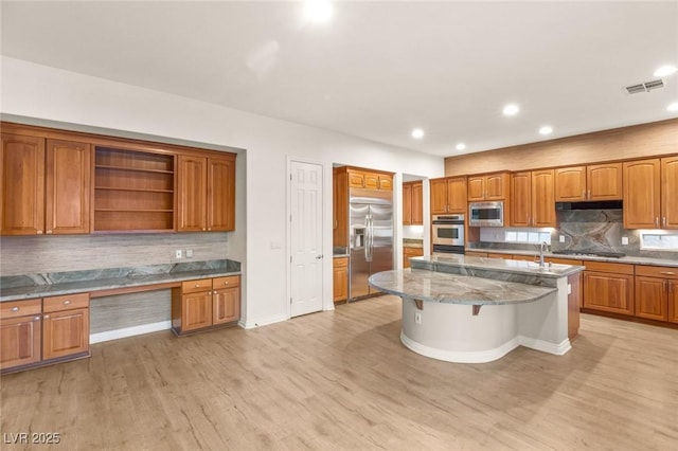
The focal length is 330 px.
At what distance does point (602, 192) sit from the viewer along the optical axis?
5160 millimetres

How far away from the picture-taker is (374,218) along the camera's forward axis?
6086mm

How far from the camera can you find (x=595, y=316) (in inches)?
195

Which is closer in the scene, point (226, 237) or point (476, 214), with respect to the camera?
point (226, 237)

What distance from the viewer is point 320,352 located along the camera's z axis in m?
3.65

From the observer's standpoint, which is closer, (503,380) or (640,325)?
(503,380)

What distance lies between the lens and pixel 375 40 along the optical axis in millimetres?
2715

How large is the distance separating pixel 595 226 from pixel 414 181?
3526mm

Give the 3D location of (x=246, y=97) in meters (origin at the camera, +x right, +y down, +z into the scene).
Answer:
(-1.10, -1.52, 3.95)

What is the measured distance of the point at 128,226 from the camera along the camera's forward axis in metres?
4.16

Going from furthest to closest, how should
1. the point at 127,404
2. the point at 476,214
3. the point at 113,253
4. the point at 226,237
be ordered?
1. the point at 476,214
2. the point at 226,237
3. the point at 113,253
4. the point at 127,404

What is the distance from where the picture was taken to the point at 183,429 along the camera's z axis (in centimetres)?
231

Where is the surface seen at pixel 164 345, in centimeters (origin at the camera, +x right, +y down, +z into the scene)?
(-202, 139, 384)

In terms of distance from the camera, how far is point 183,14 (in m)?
2.38

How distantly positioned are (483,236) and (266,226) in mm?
4619

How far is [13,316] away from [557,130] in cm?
734

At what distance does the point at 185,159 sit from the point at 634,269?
20.4 feet

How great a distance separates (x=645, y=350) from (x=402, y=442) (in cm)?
327

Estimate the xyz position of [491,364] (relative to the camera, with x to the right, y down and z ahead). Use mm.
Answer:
(1497, 1372, 3273)

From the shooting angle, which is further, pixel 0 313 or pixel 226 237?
pixel 226 237

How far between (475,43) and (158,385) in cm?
399

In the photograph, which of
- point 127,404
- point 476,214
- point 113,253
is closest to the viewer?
point 127,404

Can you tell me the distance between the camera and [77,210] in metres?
3.53
